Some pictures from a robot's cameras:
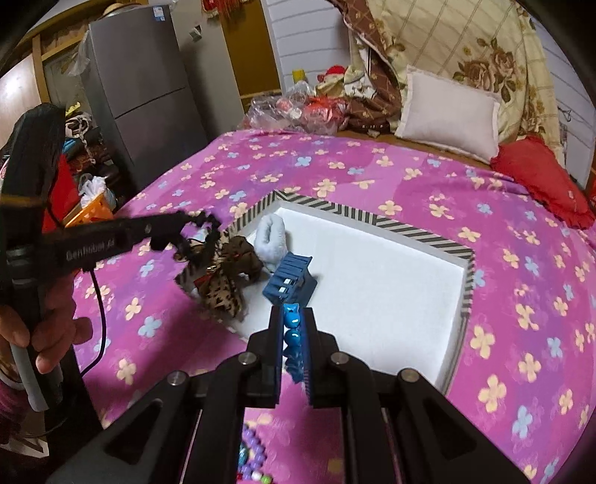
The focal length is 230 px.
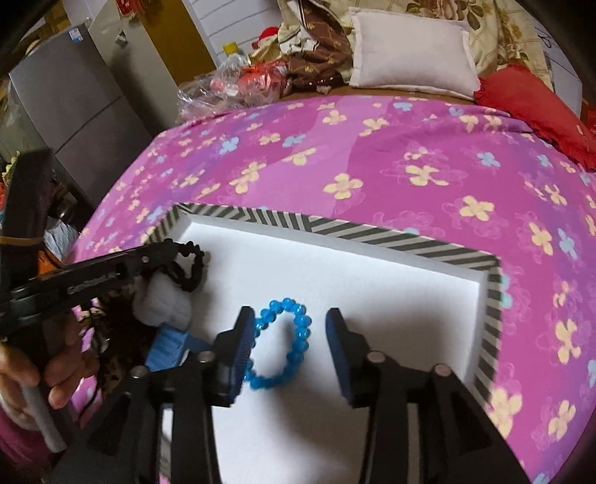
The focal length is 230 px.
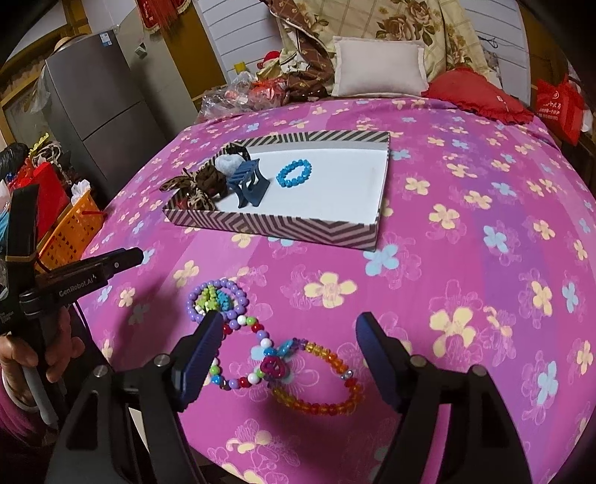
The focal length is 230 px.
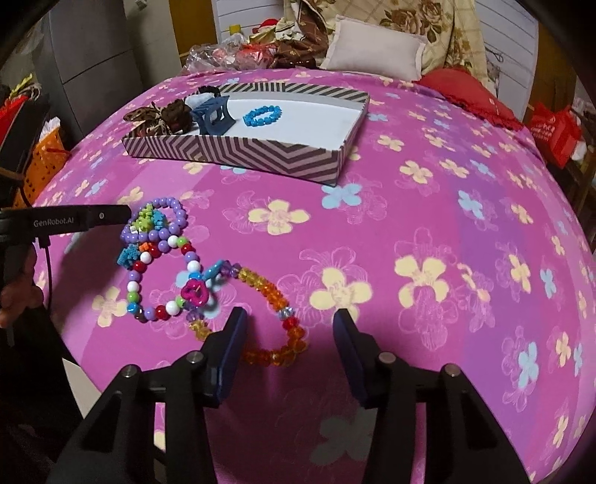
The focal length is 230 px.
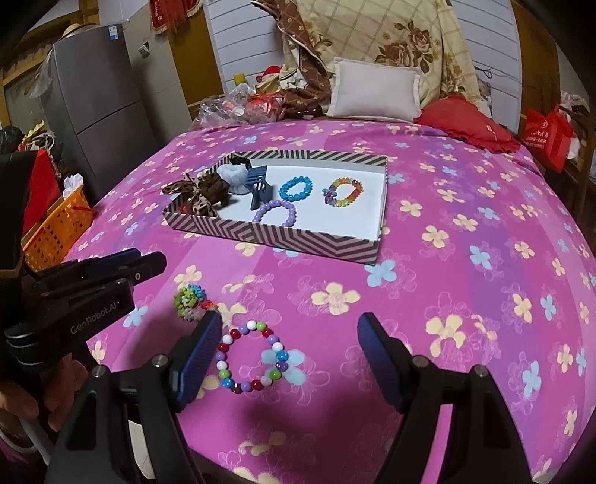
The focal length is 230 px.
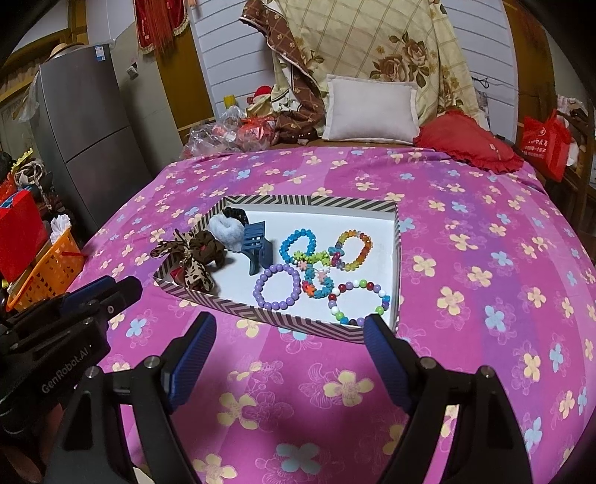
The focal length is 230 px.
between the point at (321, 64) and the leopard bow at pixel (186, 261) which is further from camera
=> the point at (321, 64)
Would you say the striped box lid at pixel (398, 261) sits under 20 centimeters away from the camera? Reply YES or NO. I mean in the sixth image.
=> NO
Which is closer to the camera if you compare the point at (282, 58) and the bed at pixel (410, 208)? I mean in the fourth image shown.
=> the bed at pixel (410, 208)
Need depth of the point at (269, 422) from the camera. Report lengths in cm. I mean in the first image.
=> ~17.3 centimeters
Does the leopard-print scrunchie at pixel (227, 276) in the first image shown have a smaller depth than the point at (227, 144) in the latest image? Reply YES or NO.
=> YES
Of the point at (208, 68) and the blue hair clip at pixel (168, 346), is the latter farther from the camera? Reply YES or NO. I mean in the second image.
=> NO
